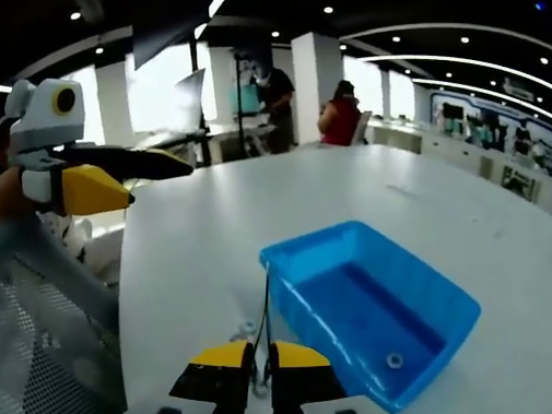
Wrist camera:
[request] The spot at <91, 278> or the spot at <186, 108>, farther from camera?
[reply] spot at <186, 108>
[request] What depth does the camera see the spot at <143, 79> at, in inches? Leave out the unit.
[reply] 125.7
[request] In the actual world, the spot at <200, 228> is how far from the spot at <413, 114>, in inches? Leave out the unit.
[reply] 240.2
